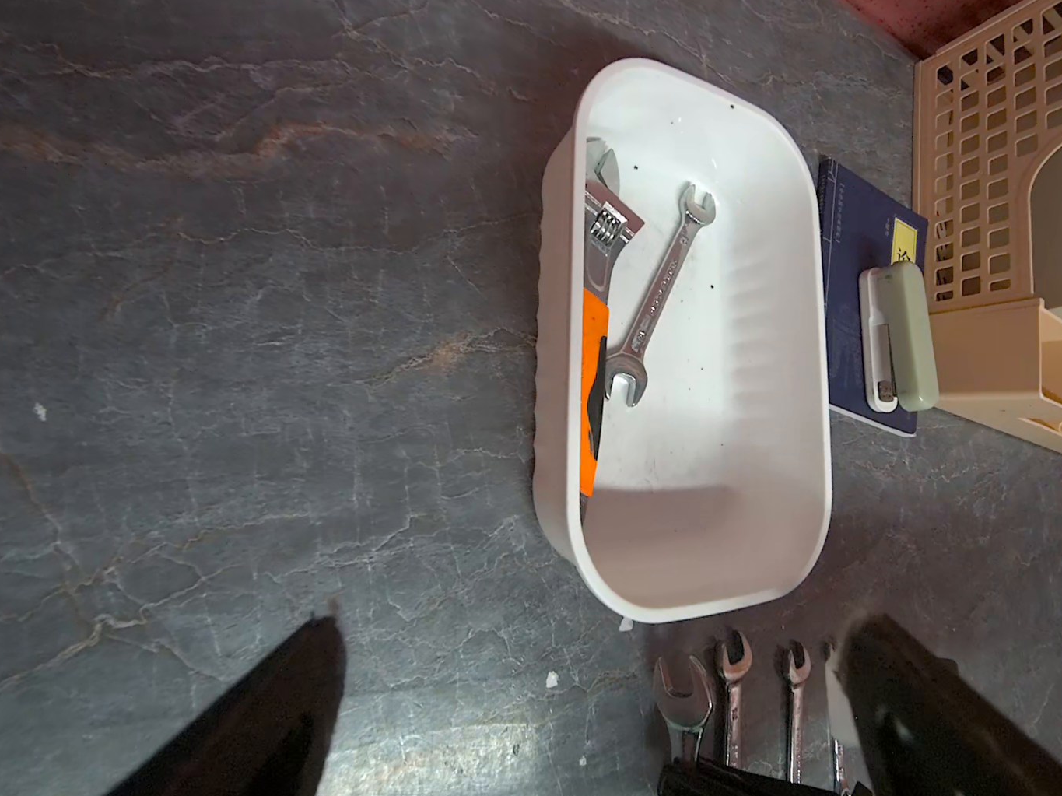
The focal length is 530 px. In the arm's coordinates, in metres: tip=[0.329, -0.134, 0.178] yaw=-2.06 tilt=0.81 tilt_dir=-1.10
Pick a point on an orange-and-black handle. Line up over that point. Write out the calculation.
Orange-and-black handle: at (597, 316)
Going straight down, the gripper lands at: (402, 518)
Error right in the image ≈ 0.093 m
Error up in the image ≈ 0.096 m
Image right, in the arm's axes = (cos(yaw), sin(yaw)) = (cos(-2.06), sin(-2.06)) = (-0.470, -0.883)
Image up, in the arm's axes = (-sin(yaw), cos(yaw)) = (0.883, -0.470)
Move = error right × image right + error up × image up = 0.093 × (-0.470, -0.883) + 0.096 × (0.883, -0.470) = (0.041, -0.127) m
Goal = tip + move = (0.329, -0.134) + (0.041, -0.127) = (0.370, -0.261) m
Distance to move = √(0.041² + (-0.127)²) = 0.133 m
Lined up before moving (within 0.02 m)? 0.133 ≥ 0.02, so no
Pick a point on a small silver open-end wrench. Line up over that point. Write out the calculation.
Small silver open-end wrench: at (696, 205)
Going straight down, the gripper lands at: (402, 518)
Error right in the image ≈ 0.171 m
Error up in the image ≈ 0.174 m
Image right, in the arm's axes = (cos(yaw), sin(yaw)) = (cos(-2.06), sin(-2.06)) = (-0.470, -0.883)
Image up, in the arm's axes = (-sin(yaw), cos(yaw)) = (0.883, -0.470)
Move = error right × image right + error up × image up = 0.171 × (-0.470, -0.883) + 0.174 × (0.883, -0.470) = (0.073, -0.233) m
Goal = tip + move = (0.329, -0.134) + (0.073, -0.233) = (0.402, -0.367) m
Distance to move = √(0.073² + (-0.233)²) = 0.244 m
Lined up before moving (within 0.02 m)? 0.244 ≥ 0.02, so no
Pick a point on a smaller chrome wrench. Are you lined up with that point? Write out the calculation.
Smaller chrome wrench: at (733, 669)
Going straight down, the gripper lands at: (402, 518)
Error right in the image ≈ 0.196 m
Error up in the image ≈ -0.096 m
Image right, in the arm's axes = (cos(yaw), sin(yaw)) = (cos(-2.06), sin(-2.06)) = (-0.470, -0.883)
Image up, in the arm's axes = (-sin(yaw), cos(yaw)) = (0.883, -0.470)
Move = error right × image right + error up × image up = 0.196 × (-0.470, -0.883) + (-0.096) × (0.883, -0.470) = (-0.177, -0.128) m
Goal = tip + move = (0.329, -0.134) + (-0.177, -0.128) = (0.152, -0.262) m
Distance to move = √((-0.177)² + (-0.128)²) = 0.218 m
Lined up (within 0.02 m)? 0.218 ≥ 0.02, so no
